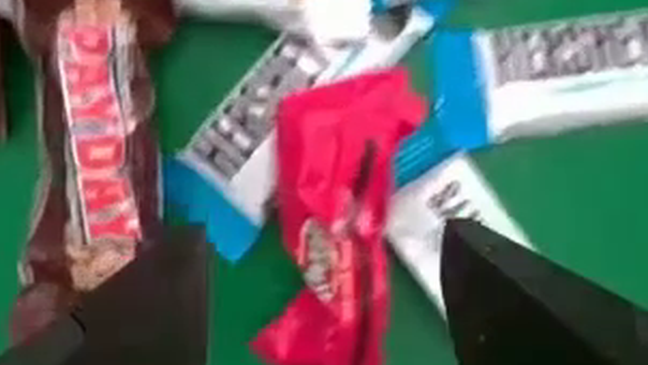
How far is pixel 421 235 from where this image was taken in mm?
186

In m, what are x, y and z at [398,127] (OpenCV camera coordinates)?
(0.017, -0.014, 0.172)

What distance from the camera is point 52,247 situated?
16.9 cm

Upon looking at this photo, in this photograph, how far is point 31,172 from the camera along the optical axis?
0.610ft

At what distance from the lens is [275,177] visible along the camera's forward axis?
18.3 cm

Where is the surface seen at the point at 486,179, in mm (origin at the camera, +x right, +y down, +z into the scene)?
(44, -1, 196)

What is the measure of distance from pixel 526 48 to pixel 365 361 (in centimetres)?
9.2

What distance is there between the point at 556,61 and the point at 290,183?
7.9 centimetres

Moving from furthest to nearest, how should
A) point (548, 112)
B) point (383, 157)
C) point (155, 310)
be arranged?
point (548, 112)
point (383, 157)
point (155, 310)

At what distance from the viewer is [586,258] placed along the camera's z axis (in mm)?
198

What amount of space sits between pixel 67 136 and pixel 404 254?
9.1 cm

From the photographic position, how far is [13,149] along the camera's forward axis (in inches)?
7.31

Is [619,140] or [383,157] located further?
[619,140]

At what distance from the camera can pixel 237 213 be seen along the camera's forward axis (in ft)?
0.61

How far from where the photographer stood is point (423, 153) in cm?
19.0

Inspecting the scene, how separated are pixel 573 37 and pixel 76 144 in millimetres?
134

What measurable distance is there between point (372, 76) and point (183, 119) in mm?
54

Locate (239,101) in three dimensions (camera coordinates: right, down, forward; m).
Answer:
(-0.023, -0.022, 0.186)

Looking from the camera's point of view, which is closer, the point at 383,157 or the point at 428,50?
the point at 383,157

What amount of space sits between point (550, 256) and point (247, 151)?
0.285ft

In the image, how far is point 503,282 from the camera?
0.287 ft

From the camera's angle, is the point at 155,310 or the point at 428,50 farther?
the point at 428,50

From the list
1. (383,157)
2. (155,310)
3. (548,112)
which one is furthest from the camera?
(548,112)
